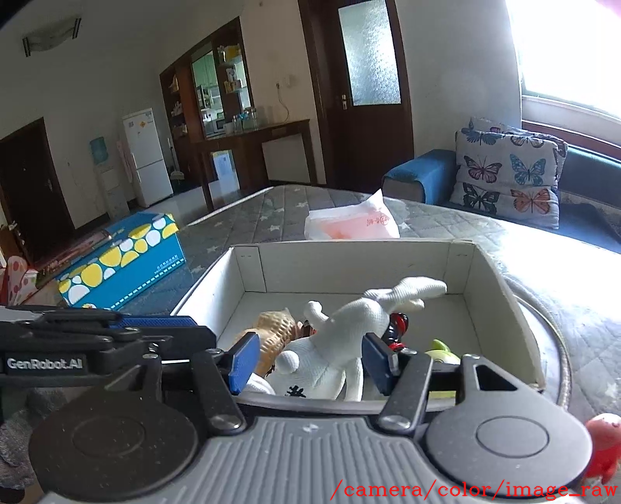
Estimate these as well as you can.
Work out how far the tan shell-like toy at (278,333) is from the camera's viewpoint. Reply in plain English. Around 25.4 centimetres.
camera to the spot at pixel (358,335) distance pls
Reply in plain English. I'd estimate 18.5 centimetres.
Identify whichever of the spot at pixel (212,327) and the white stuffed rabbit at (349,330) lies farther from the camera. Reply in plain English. The spot at pixel (212,327).
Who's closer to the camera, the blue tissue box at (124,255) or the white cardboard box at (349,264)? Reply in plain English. The closer one is the white cardboard box.
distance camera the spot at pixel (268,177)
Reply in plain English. Depth: 307.9 centimetres.
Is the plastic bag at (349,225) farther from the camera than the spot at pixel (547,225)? No.
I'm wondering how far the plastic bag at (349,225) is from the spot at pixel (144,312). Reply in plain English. 32.2 centimetres or so.
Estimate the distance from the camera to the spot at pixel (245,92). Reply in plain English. Looks like 293.2 centimetres.
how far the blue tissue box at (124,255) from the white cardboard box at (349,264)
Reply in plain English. approx 33.5 centimetres
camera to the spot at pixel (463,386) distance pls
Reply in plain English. Close to 6.9 centimetres.
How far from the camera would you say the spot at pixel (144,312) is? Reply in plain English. Looks like 37.3 centimetres.
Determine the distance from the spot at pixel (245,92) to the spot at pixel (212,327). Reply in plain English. 349.7 centimetres or so.
